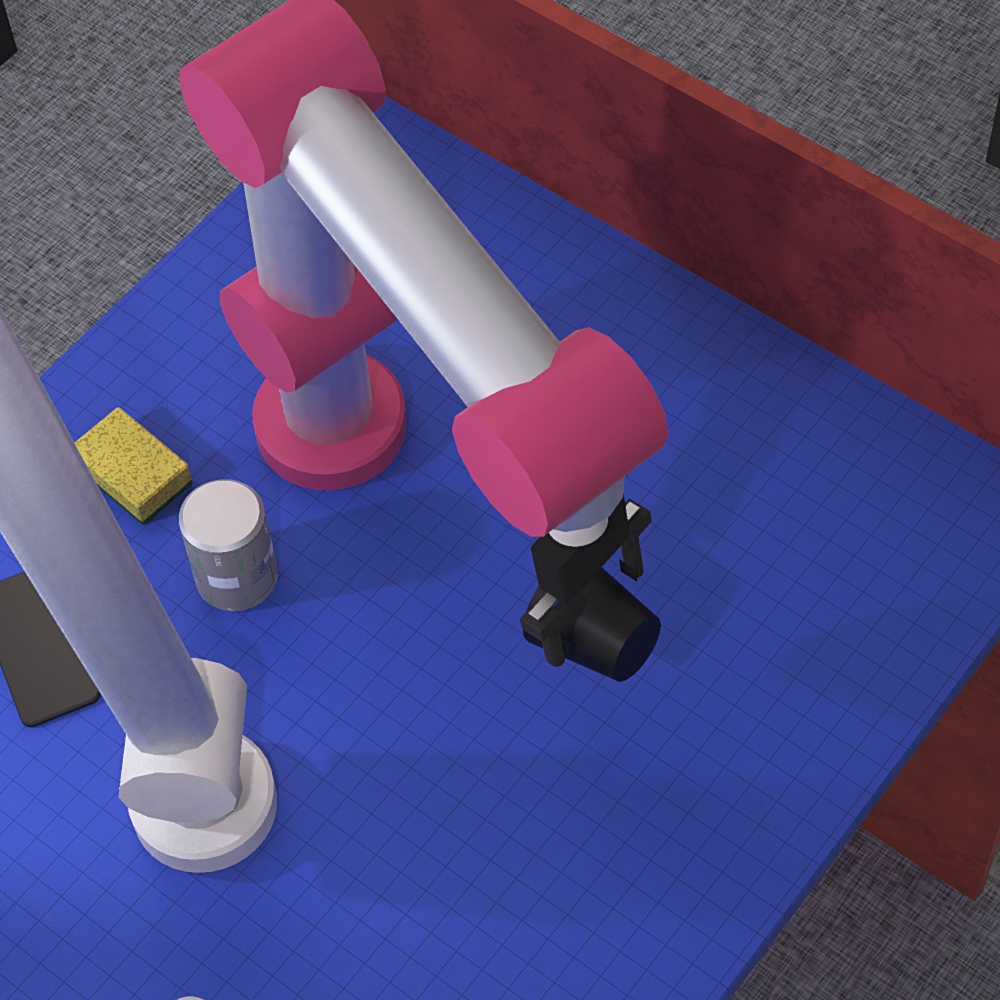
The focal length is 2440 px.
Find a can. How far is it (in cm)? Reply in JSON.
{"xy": [228, 544], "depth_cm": 207.5}
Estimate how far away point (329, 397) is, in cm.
215.2
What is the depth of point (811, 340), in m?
2.299
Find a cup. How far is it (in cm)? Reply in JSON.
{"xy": [605, 628], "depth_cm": 195.6}
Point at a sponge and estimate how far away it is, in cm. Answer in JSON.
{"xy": [133, 466], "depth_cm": 221.3}
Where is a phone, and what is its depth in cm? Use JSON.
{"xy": [39, 657], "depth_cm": 213.9}
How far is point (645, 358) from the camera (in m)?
2.296
